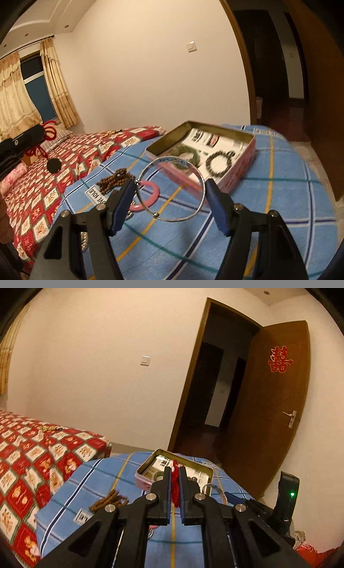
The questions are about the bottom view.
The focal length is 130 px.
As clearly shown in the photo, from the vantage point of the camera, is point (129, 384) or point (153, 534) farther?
point (129, 384)

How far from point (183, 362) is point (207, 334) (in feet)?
6.83

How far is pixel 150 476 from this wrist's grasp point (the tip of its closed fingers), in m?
0.26

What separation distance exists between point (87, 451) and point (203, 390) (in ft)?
9.40

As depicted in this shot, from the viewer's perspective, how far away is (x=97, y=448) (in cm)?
44.8

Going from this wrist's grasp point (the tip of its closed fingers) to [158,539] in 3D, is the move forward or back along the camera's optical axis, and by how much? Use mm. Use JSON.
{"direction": "forward", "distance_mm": 74}

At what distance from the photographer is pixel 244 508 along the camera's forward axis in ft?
0.20

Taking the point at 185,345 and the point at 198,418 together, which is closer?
the point at 185,345

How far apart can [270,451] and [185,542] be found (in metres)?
1.17

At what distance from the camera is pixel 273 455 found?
93.9 cm

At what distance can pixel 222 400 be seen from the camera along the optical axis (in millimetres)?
3035

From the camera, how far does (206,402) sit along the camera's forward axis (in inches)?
117.60

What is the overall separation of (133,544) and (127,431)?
1443 millimetres

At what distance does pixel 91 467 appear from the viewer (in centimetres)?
31.2

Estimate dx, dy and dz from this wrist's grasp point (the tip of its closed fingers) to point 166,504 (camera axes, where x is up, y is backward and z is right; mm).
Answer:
(-6, 58, -4)

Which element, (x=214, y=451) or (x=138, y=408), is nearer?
(x=138, y=408)

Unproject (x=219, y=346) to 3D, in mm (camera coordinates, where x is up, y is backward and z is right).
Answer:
(2112, -2454, 1100)

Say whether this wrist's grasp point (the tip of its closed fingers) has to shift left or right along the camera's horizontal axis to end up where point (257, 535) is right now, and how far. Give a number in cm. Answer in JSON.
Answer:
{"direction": "right", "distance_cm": 4.4}

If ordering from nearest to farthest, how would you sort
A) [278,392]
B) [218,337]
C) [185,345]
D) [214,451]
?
[278,392] → [185,345] → [214,451] → [218,337]

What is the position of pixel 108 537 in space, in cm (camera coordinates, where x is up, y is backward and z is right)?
(-4.9, -4.5, -3.1)

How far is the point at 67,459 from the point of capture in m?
0.32

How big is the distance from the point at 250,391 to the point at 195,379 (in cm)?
163.1

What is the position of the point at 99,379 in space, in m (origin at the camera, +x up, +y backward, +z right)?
(0.590, -1.110, -0.753)

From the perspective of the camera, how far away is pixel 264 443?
1.07m

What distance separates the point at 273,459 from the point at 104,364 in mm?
1852

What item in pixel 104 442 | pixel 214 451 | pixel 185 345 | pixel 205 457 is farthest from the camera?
pixel 214 451

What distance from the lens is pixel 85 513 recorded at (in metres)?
0.19
